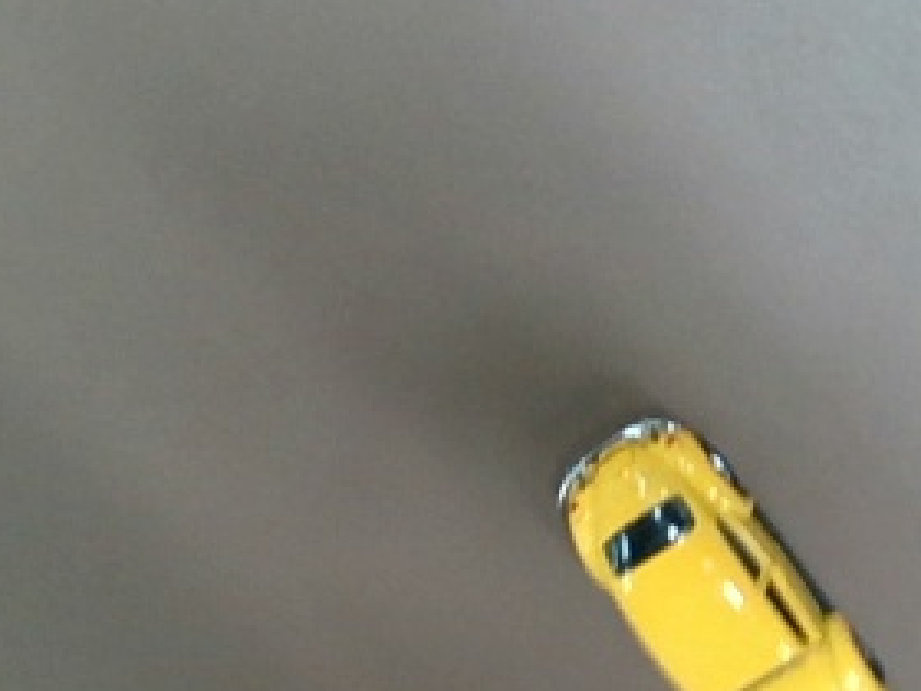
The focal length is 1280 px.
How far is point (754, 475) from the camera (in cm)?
35.4
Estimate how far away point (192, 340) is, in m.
0.361
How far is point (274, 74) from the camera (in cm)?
33.9
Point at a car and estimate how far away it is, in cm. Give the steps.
Pixel: (725, 607)
Edges: (646, 653), (789, 547)
Apparent span = √((789 - 646)² + (653 - 547)²) = 178 px
Real span ≈ 4.9 cm
Depth = focal length × real span / apparent span = 1280 × 4.9 / 178 = 35.2 cm
